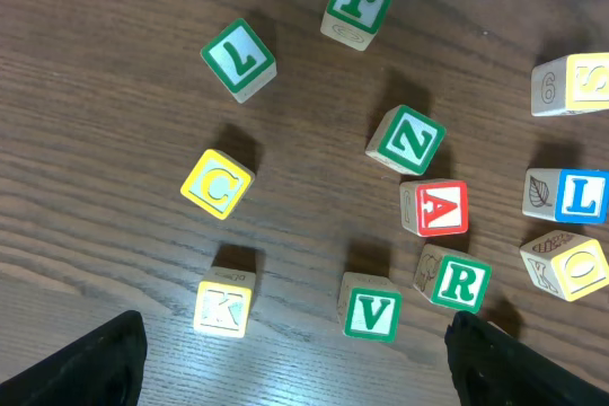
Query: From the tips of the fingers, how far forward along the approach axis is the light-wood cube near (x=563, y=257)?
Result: about 104 millimeters
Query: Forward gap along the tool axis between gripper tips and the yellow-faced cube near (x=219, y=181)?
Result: about 115 millimeters
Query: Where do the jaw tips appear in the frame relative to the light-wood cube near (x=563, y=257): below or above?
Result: below
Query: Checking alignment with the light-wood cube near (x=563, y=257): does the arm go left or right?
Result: right
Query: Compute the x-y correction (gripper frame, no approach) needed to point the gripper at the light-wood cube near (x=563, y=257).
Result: right: 157 millimeters, down: 48 millimeters
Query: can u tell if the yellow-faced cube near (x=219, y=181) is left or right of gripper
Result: left
